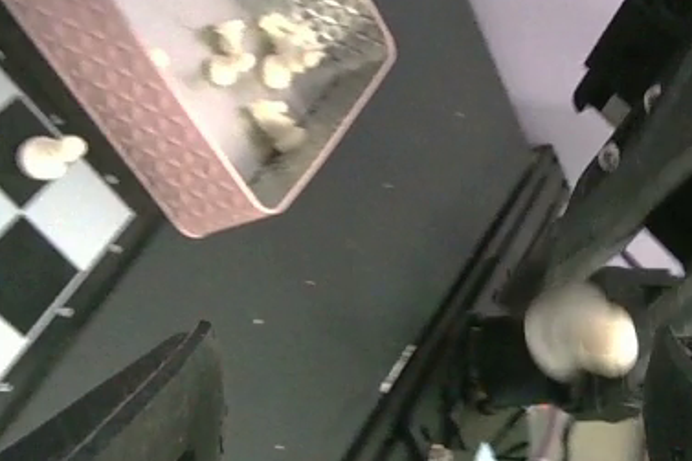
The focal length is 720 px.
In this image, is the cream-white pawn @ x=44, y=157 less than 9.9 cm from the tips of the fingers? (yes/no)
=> no
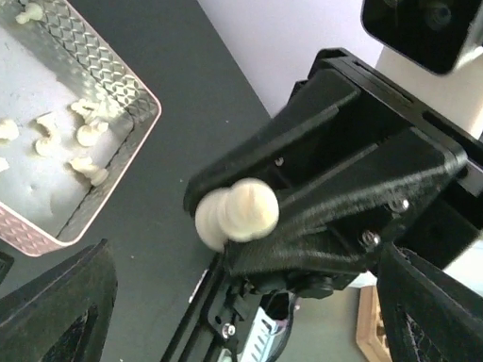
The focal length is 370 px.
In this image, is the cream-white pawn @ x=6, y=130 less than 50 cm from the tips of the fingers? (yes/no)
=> yes
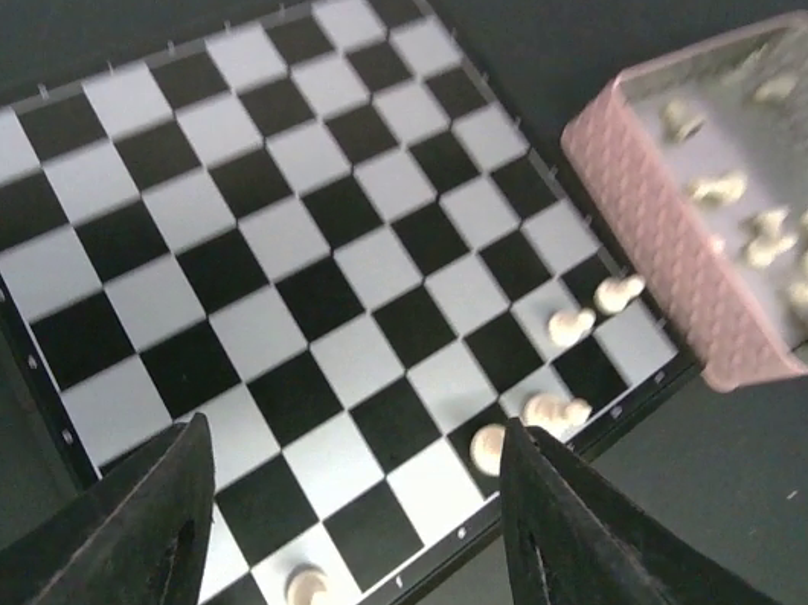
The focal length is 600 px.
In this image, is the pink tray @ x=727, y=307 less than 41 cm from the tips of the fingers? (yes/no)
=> yes
